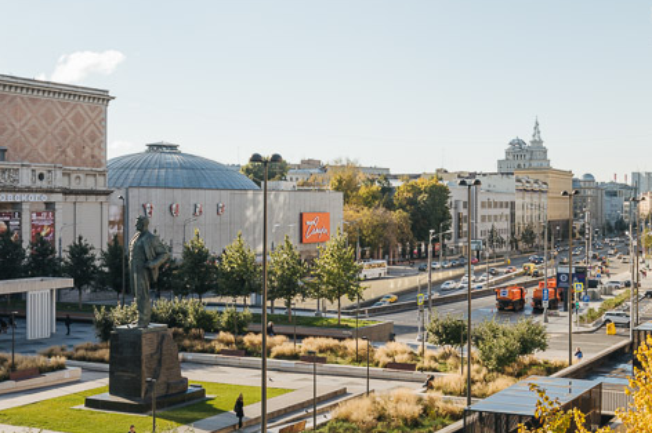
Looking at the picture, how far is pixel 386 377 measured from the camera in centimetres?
4379

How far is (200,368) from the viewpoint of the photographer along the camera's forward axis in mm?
47334

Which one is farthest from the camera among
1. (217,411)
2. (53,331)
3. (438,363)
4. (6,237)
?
(6,237)

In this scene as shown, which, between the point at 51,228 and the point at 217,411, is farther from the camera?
the point at 51,228

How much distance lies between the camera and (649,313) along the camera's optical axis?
7136 centimetres

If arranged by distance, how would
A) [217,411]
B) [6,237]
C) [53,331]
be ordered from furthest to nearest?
1. [6,237]
2. [53,331]
3. [217,411]

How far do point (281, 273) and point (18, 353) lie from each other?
16.5 m

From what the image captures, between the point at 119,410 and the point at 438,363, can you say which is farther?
the point at 438,363

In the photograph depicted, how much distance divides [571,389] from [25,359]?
102ft

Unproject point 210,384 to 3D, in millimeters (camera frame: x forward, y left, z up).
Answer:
(42400, 5048, -7568)

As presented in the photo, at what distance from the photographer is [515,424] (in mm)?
18434

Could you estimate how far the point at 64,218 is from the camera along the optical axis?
83.7 meters

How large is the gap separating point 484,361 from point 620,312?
33.3 meters

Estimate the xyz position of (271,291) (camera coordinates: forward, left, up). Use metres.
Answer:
(62.03, 3.43, -5.02)

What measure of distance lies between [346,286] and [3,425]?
29.1m

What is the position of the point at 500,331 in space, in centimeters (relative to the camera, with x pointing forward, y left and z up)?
(4254, -818, -541)

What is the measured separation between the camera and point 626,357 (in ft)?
116

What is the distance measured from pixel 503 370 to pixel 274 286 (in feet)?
74.8

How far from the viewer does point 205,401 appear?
38.3 m

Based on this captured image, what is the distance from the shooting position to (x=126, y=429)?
109ft

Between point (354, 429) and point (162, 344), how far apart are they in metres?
10.3

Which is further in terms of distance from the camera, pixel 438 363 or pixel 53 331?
pixel 53 331

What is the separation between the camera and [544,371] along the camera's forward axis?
1620 inches
